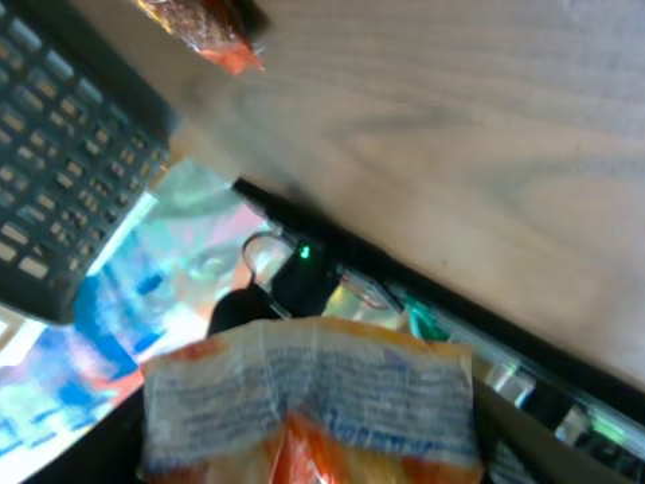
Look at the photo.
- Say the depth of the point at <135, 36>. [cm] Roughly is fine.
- 33 cm.
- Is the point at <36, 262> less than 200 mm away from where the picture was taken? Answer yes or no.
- No.
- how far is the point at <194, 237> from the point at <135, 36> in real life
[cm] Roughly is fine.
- 71 cm.
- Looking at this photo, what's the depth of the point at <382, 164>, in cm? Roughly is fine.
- 22 cm.
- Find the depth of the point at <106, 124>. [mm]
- 460 mm.
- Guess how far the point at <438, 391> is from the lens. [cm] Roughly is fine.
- 8 cm.
